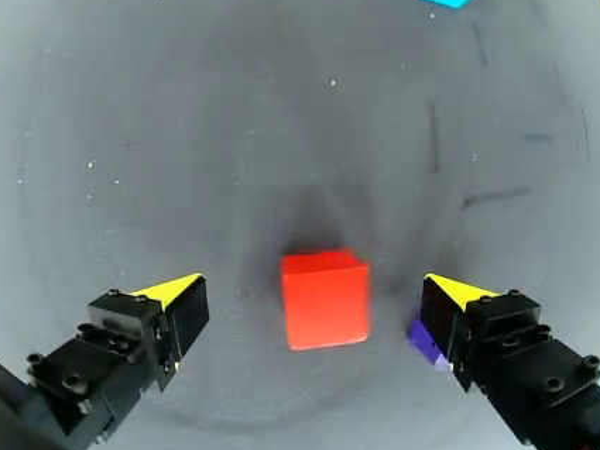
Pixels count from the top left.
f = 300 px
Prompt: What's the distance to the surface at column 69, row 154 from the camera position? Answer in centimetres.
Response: 11.4 centimetres

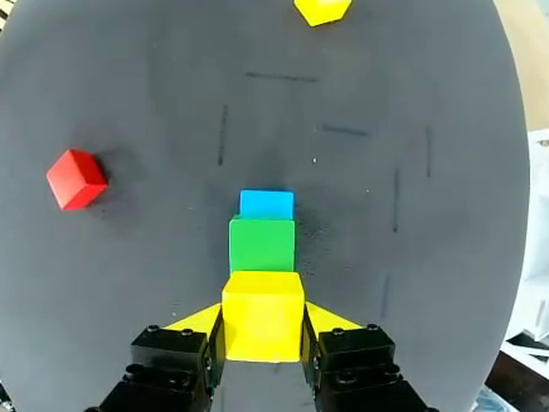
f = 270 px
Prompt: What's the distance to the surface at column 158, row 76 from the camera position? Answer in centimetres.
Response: 16.9 centimetres

